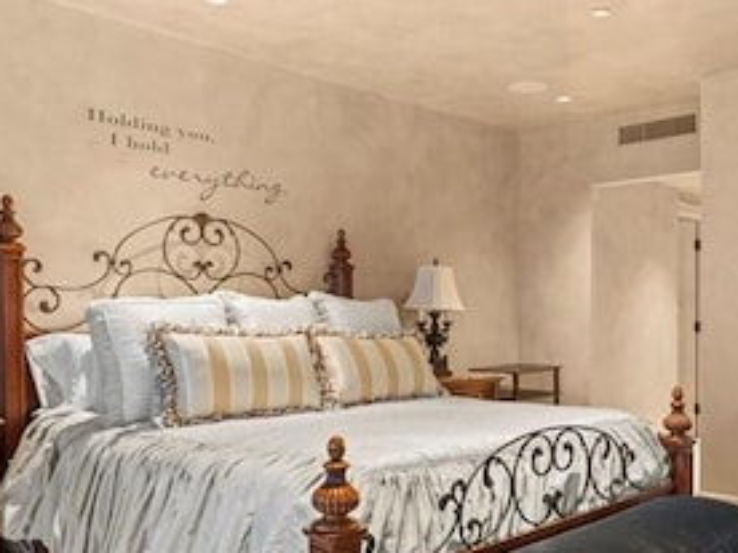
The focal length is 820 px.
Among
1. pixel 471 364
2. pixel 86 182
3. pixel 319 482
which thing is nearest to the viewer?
pixel 319 482

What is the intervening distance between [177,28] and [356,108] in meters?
1.28

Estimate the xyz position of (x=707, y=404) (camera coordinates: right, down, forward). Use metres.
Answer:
(2.00, 0.76, 4.59)

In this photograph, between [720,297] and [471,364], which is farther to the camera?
[471,364]

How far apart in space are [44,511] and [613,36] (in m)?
3.35

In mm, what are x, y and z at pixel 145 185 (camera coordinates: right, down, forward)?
(-1067, -430, 4181)

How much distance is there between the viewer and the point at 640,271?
6339 mm

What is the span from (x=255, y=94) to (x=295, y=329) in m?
1.51

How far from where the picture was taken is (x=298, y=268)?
4.78 meters

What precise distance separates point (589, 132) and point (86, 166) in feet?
11.1

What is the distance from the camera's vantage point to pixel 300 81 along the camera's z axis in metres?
4.84

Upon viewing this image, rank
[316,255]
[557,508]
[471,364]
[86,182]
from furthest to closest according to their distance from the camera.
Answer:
[471,364] → [316,255] → [86,182] → [557,508]

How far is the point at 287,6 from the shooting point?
385cm

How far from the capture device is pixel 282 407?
3.34 m

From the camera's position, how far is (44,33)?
390 cm

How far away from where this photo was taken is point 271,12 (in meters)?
3.92

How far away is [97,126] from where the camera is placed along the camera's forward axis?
4039 millimetres

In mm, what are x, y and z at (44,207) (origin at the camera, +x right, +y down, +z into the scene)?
(-1428, -297, 3870)

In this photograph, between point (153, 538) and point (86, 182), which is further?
point (86, 182)

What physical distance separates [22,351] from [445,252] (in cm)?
281

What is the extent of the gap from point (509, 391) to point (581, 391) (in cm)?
52

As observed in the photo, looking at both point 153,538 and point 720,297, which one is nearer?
point 153,538

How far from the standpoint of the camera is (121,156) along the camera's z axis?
13.5 feet
